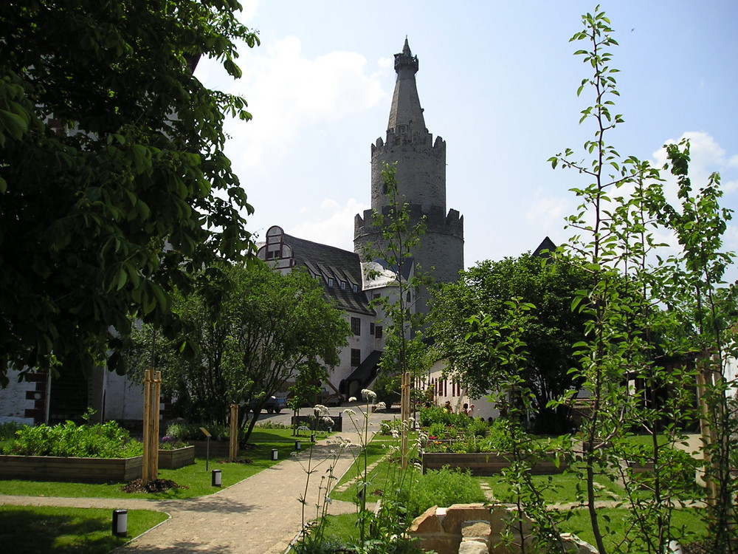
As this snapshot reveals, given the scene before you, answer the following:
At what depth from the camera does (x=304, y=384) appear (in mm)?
24031

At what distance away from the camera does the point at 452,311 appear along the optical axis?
31.9 meters

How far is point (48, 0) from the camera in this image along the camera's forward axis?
700 centimetres

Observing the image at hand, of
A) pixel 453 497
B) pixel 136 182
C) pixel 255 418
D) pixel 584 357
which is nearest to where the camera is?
pixel 584 357

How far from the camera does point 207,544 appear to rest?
8.59 m

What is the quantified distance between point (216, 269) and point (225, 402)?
15216mm

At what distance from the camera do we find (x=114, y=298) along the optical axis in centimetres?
541

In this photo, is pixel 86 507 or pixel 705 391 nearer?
pixel 705 391

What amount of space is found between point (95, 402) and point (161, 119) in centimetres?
2229

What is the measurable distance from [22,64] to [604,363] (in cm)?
654

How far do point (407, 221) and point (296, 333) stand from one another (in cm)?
1188

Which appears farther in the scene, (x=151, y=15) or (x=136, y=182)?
(x=151, y=15)

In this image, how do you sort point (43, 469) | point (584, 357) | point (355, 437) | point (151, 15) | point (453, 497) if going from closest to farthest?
point (584, 357), point (151, 15), point (453, 497), point (43, 469), point (355, 437)

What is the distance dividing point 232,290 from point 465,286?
992 inches

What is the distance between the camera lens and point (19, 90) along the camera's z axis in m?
4.46

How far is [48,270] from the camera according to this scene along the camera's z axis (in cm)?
570

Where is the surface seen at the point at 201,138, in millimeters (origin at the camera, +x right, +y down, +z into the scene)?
(-1922, -1591, 7684)

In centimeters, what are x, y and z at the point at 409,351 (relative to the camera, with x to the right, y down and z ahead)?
(84, 157, 1402)

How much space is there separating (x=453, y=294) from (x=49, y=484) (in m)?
22.0

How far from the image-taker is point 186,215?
19.2 ft

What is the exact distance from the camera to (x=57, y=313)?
18.7ft

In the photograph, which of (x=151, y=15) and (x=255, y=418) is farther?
(x=255, y=418)

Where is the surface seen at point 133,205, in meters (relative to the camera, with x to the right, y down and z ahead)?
(-1.84, -0.56, 5.22)
